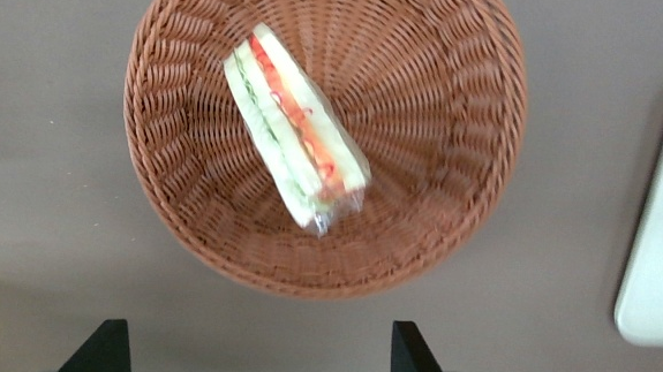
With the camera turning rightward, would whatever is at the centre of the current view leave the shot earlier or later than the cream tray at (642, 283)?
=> earlier
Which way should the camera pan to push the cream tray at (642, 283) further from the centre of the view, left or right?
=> left
